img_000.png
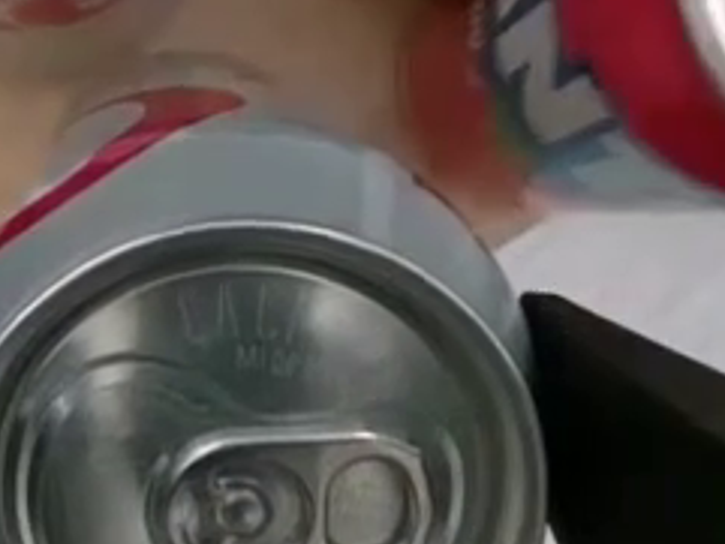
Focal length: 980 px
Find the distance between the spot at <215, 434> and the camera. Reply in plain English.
That's 3.6 inches.
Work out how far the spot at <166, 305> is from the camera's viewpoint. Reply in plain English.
Roughly 3.5 inches from the viewpoint.
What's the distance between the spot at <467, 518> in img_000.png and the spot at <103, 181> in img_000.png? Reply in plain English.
Best guess: 1.9 inches.
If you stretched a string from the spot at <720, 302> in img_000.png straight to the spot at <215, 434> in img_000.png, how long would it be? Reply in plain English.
My estimate is 10.4 inches.
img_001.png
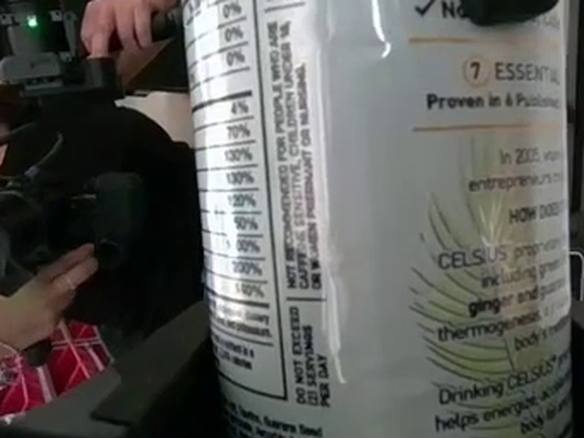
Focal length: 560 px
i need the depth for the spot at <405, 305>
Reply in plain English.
The spot at <405, 305> sits about 2.5 inches away.
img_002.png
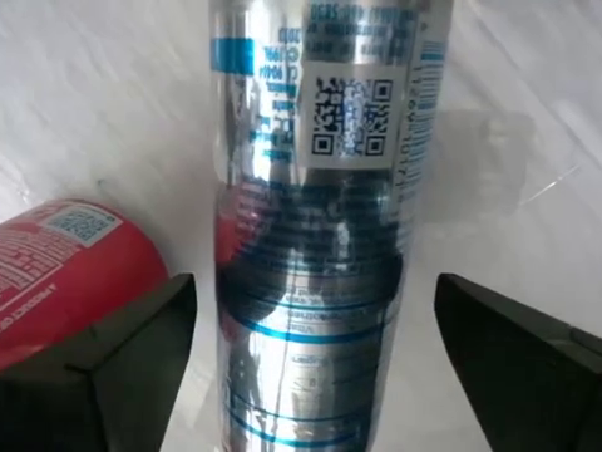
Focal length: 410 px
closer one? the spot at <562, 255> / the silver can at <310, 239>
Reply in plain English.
That would be the silver can at <310, 239>.
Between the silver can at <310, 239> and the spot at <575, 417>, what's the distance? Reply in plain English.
approx 2.1 inches
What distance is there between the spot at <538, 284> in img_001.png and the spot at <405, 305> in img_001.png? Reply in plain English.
Approximately 0.7 inches.
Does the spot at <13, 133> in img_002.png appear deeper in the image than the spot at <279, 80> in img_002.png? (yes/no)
yes
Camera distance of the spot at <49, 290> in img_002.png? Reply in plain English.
Roughly 4.0 inches from the viewpoint.
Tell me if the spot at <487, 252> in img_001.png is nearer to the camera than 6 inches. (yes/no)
yes
